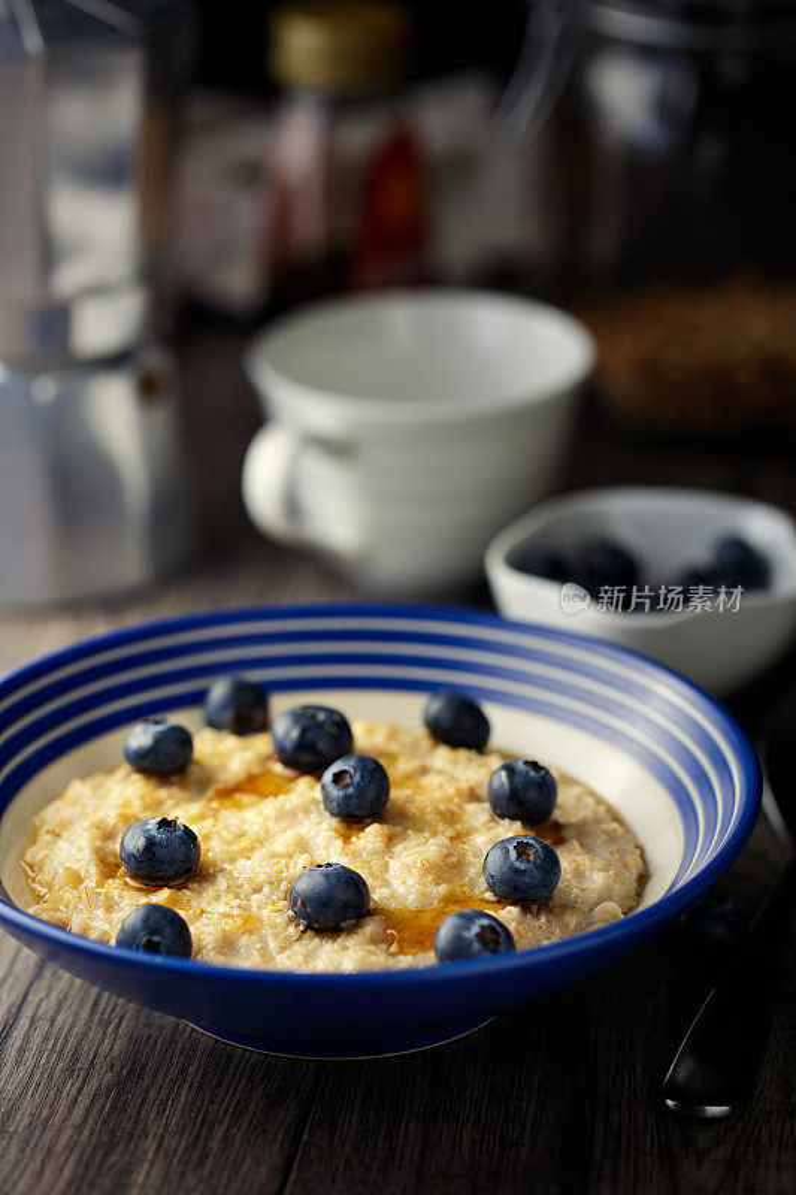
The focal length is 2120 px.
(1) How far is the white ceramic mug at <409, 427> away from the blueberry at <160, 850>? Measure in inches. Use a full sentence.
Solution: The distance from the white ceramic mug at <409, 427> to the blueberry at <160, 850> is 8 inches.
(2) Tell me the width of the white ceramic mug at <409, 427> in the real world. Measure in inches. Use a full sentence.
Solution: The white ceramic mug at <409, 427> is approximately 4 inches in width.
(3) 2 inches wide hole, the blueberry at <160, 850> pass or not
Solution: Yes.
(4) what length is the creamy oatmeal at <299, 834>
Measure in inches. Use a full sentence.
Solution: Judging from the image, the creamy oatmeal at <299, 834> is about 5 inches long.
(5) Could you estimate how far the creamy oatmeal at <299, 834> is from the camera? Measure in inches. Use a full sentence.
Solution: Relative to the camera, the creamy oatmeal at <299, 834> sits at a depth of 19 inches.
